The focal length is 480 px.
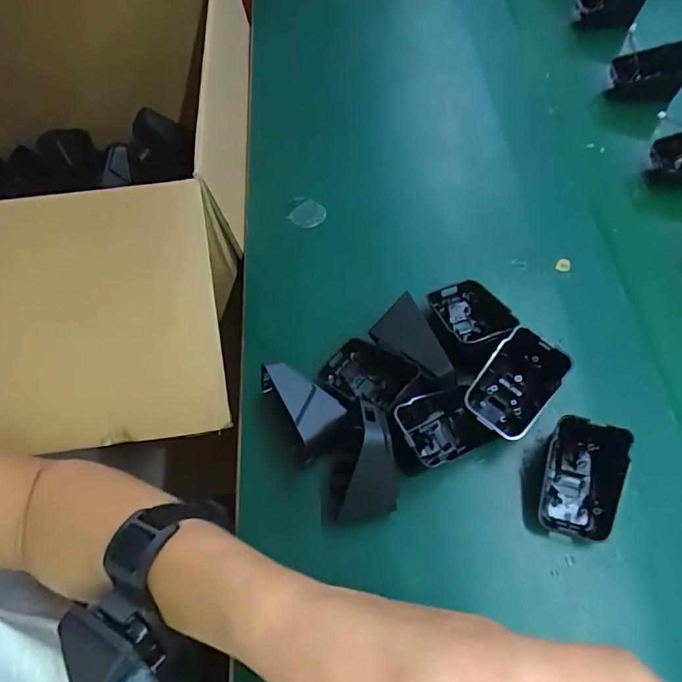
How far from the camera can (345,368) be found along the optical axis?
0.353 meters

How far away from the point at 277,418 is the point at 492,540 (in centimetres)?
16.5

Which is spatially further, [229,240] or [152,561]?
[229,240]

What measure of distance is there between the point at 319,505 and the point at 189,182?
0.236m

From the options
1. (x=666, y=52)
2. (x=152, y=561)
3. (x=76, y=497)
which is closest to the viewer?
(x=152, y=561)

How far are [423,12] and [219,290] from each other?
0.640 m

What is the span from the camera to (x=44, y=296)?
39.6 centimetres

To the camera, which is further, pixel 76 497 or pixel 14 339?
pixel 14 339

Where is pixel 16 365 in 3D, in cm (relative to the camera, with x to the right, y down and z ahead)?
(-28.0, 2.1, 41.8)

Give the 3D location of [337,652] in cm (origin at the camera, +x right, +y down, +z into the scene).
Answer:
(-0.1, 10.8, 16.5)

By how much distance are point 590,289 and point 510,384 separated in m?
0.117

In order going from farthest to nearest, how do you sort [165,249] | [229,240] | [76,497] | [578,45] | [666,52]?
1. [578,45]
2. [666,52]
3. [229,240]
4. [165,249]
5. [76,497]

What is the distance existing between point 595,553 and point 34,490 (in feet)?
1.125

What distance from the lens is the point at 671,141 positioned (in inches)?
16.39

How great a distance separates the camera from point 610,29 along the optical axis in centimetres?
51.3

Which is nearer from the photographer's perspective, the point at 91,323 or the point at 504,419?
the point at 504,419

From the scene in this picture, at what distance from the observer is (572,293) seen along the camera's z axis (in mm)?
372

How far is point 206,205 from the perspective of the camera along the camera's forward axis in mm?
376

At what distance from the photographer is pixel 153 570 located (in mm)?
228

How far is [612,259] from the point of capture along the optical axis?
0.385 m

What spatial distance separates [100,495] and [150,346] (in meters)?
0.167

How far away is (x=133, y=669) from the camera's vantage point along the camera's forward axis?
212 millimetres

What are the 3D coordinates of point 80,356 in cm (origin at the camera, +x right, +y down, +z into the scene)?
(-23.0, 1.4, 42.8)
